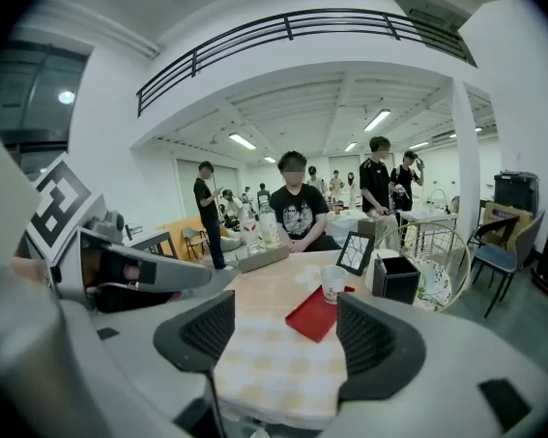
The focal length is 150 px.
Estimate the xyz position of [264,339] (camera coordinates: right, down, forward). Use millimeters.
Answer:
(-26, 276, 279)

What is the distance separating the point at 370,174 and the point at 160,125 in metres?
2.981

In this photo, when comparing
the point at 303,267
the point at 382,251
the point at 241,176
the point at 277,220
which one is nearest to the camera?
the point at 382,251

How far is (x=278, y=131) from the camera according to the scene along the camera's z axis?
331.1 cm

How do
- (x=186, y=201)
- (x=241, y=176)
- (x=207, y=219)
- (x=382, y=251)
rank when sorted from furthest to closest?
(x=241, y=176) > (x=186, y=201) > (x=207, y=219) > (x=382, y=251)

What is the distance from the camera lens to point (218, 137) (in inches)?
125.35

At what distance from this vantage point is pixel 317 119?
9.253ft

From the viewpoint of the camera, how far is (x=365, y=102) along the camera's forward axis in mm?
2060

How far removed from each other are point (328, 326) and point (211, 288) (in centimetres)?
177.6

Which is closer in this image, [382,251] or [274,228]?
[382,251]

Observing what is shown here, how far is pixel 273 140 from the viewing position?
3878mm

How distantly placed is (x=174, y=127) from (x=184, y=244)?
7.562 ft

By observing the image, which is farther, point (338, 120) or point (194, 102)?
point (338, 120)

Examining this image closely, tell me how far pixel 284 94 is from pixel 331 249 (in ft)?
8.056

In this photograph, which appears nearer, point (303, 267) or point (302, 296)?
point (302, 296)

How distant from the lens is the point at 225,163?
15.518 feet

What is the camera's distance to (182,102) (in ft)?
4.922

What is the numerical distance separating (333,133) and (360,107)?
1.343 meters

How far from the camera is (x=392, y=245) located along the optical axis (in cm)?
125.0

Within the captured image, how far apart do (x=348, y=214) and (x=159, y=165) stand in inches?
149.03

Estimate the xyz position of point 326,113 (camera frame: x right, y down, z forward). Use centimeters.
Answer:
(107.5, -224.4, 257.4)

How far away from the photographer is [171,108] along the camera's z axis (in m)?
1.554

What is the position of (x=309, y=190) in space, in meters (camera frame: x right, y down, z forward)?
(0.281, -0.222, 1.118)
